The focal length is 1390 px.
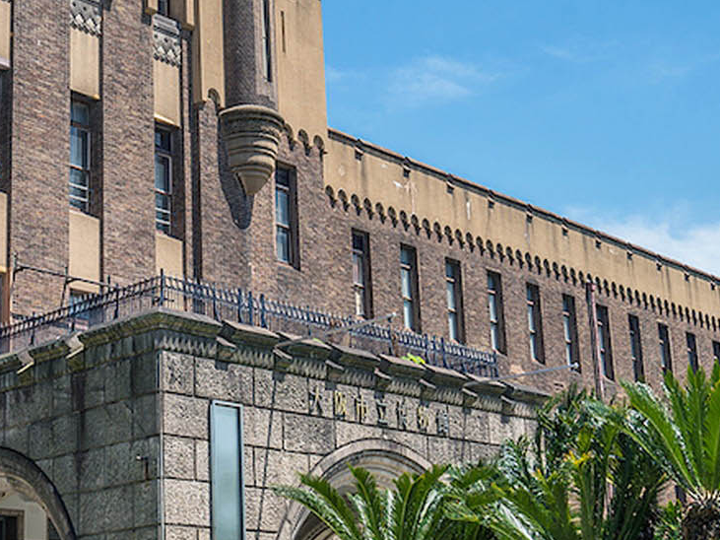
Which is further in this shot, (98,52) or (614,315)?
(614,315)

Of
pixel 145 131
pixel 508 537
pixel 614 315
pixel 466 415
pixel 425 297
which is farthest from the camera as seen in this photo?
pixel 614 315

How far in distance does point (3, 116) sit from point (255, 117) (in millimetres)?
5658

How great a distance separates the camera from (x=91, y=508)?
17.1m

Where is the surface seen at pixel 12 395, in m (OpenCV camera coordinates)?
(-4.70, 1.70, 18.50)

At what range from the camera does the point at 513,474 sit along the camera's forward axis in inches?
513

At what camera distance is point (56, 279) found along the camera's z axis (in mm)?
23456

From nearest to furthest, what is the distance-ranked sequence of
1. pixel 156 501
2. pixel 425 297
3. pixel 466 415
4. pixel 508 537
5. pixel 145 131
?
pixel 508 537 < pixel 156 501 < pixel 466 415 < pixel 145 131 < pixel 425 297

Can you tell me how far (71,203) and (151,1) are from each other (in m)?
4.70

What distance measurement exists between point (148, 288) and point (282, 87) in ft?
40.3

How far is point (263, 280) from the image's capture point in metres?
27.5

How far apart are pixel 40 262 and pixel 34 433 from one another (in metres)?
5.80

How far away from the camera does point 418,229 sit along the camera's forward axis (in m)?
35.5

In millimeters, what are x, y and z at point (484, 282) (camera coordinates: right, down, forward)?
(3221, 314, 37318)

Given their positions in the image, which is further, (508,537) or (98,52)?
(98,52)

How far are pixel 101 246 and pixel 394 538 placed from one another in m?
13.4

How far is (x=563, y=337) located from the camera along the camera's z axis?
3969 cm

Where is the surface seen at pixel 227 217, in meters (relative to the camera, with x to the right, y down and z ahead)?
(-2.60, -1.03, 27.03)

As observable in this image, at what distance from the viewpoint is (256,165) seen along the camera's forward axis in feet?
90.3

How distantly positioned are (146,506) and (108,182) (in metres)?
9.60

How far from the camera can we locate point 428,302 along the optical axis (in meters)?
35.2

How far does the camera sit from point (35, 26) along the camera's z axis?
24.3 m
